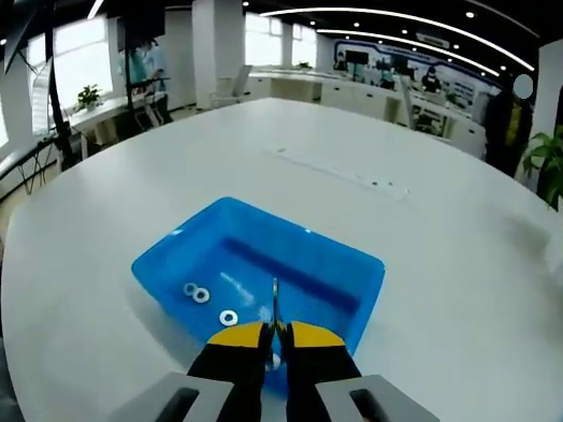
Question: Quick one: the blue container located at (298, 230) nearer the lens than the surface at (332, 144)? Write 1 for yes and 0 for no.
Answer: 1

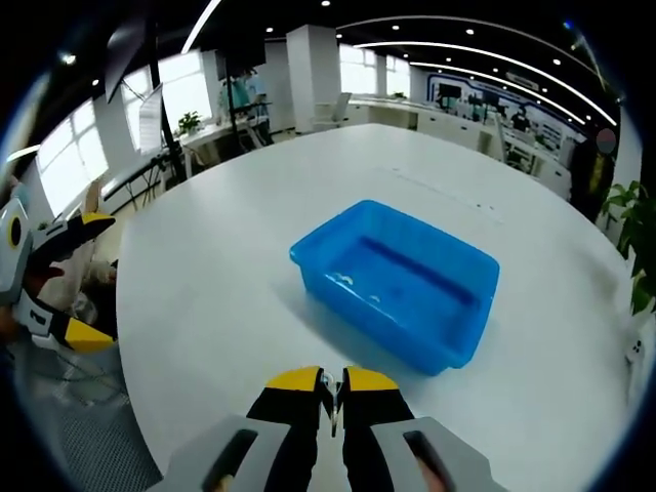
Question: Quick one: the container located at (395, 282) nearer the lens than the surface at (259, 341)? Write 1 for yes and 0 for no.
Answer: 0

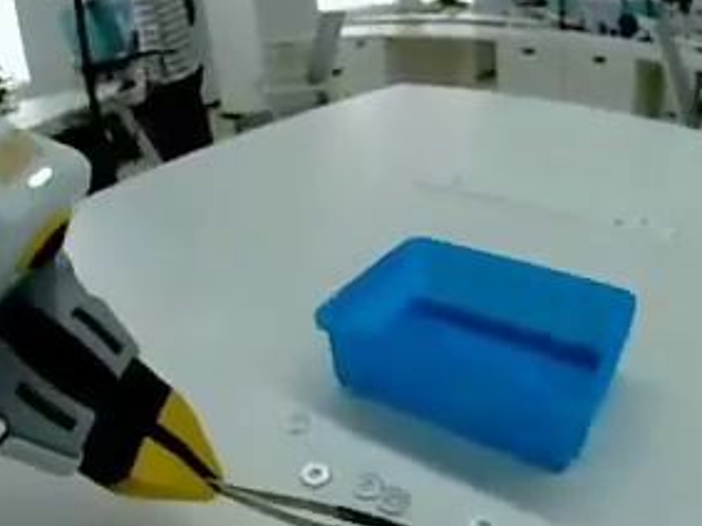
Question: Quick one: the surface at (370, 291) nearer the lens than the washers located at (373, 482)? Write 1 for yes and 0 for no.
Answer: 0

